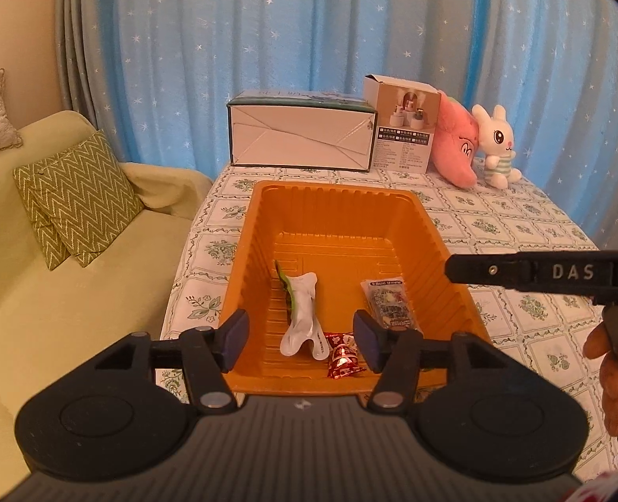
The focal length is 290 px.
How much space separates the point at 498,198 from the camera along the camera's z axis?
20.99 inches

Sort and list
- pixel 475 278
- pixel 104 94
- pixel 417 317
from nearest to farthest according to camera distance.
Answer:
1. pixel 475 278
2. pixel 417 317
3. pixel 104 94

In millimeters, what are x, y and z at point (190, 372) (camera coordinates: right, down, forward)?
(-32, 33, 70)

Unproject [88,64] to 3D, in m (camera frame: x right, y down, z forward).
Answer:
(-0.889, -0.752, 0.749)

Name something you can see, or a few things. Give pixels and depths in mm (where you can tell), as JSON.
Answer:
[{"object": "clear printed packet", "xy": [389, 302]}, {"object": "white rabbit toy", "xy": [497, 149], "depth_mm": 517}, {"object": "pink plush", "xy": [457, 144], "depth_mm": 542}, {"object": "long white box", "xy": [301, 132], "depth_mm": 511}, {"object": "pale green sofa", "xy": [73, 310], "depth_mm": 621}, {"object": "red foil candy", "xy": [343, 359], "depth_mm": 240}]

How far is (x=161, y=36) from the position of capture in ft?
2.403

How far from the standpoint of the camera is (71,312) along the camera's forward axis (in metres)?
0.613

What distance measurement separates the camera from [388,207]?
0.379 metres

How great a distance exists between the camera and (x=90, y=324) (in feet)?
1.981

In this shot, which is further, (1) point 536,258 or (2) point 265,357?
(2) point 265,357

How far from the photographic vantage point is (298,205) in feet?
1.233

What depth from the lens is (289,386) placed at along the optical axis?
0.171 m

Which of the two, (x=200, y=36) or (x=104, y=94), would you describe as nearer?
(x=200, y=36)

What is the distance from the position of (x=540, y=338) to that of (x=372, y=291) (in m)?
0.234

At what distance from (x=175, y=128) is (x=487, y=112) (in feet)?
3.500

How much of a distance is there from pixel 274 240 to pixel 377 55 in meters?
0.664

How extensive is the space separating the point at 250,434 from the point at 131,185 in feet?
3.830

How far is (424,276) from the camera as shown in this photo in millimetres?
305
